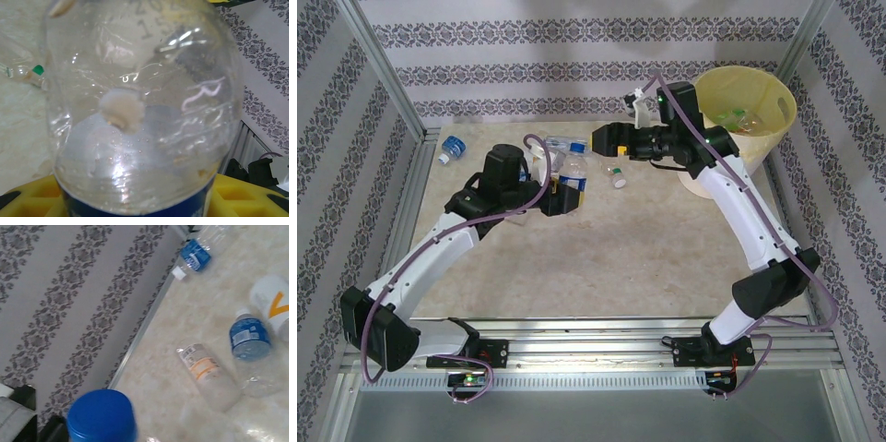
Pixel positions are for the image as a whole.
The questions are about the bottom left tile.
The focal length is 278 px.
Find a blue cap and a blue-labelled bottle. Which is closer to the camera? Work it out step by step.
Blue cap: at (101, 424), depth ≈ 12.2 cm
Blue-labelled bottle: at (250, 338), depth ≈ 43.7 cm
Depths: 12.2 < 43.7
Closer to the camera: blue cap
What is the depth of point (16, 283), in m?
0.61
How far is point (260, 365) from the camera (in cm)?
47.7
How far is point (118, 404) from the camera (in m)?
0.13
